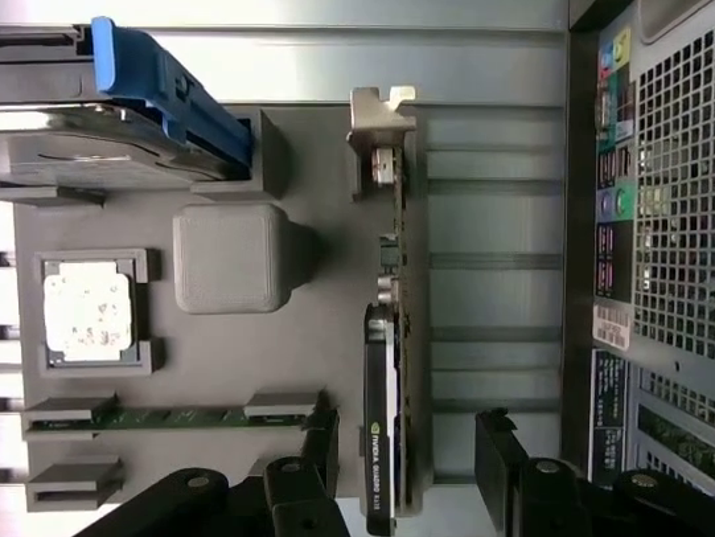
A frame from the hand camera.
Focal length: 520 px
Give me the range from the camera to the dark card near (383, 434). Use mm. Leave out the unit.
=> 204
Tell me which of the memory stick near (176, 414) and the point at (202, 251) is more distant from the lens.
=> memory stick near (176, 414)
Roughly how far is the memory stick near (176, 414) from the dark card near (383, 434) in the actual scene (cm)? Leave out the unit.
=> 12.3
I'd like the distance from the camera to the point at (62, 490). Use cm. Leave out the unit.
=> 26.2
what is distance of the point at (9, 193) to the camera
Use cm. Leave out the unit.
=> 24.3
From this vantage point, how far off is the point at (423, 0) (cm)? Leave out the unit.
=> 27.1
